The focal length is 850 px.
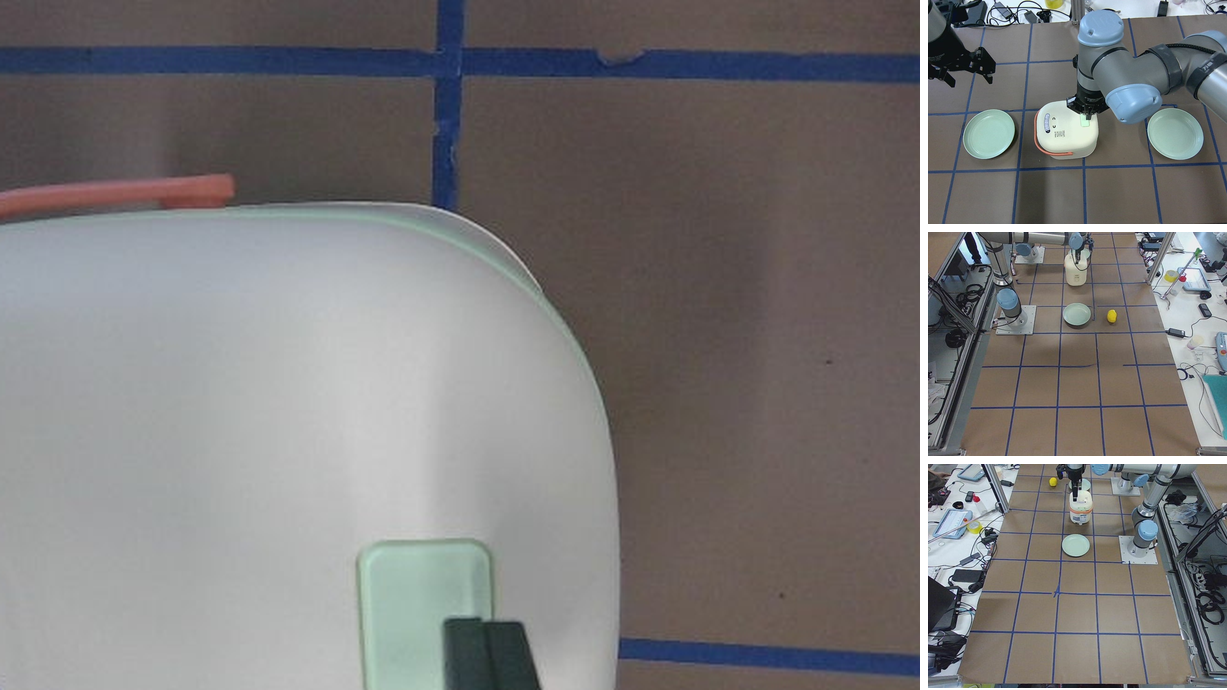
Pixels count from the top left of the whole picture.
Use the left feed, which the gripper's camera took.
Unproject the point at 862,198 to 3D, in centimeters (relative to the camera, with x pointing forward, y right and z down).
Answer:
(32.4, 15.1, -5.5)

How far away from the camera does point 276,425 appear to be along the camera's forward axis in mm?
161

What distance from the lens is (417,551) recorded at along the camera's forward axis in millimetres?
162

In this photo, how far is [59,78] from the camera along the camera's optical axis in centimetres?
32.4

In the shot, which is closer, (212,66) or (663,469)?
(212,66)

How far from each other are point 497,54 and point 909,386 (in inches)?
8.13

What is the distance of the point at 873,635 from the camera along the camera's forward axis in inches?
14.25

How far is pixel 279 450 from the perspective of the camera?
0.161 m

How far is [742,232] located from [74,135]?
0.263 metres

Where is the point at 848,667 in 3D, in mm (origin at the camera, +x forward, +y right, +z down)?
(365, 166, 138)

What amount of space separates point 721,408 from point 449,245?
0.674ft

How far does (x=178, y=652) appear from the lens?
169 mm

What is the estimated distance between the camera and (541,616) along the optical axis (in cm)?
17.2

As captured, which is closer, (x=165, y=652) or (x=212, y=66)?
(x=165, y=652)

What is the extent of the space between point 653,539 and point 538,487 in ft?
0.674

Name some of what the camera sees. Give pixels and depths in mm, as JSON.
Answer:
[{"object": "button", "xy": [425, 610], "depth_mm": 164}]

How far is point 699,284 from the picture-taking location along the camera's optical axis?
1.095 ft
